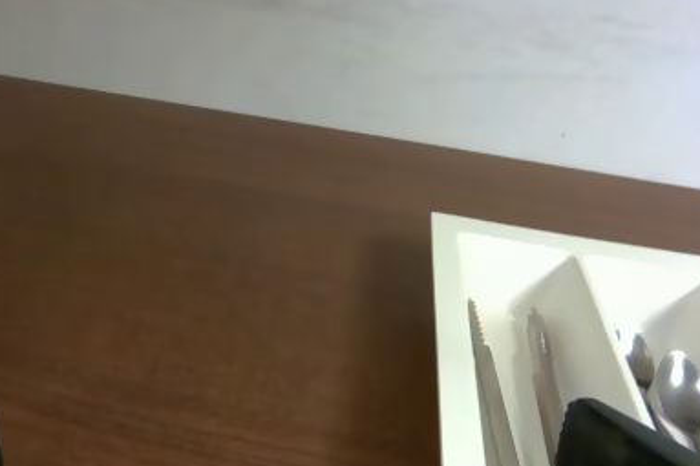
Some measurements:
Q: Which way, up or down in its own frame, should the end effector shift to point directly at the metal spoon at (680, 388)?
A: Move the gripper down.
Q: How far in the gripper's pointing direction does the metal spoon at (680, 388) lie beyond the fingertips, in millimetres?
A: Close to 185 millimetres.
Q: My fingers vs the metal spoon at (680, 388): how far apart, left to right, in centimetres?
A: For the metal spoon at (680, 388): 22.3 centimetres right.
